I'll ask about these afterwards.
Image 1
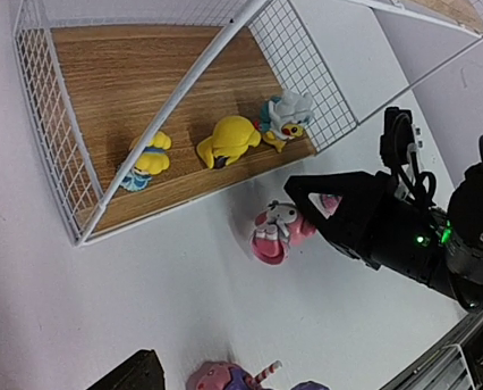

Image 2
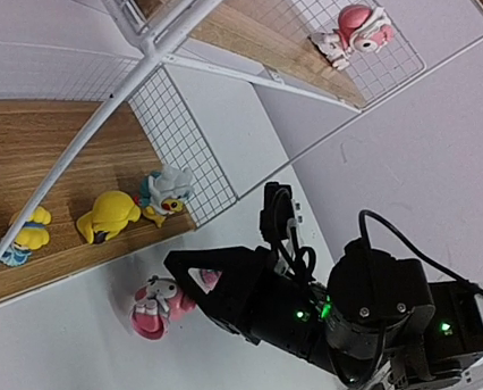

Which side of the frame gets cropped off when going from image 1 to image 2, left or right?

Left.

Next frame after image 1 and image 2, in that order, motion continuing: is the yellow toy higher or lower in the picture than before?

Lower.

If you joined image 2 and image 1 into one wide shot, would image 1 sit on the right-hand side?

No.

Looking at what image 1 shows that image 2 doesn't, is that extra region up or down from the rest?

Down.

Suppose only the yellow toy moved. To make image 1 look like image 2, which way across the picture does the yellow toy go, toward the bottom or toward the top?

Toward the bottom.

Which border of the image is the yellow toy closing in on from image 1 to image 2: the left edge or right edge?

Left edge.

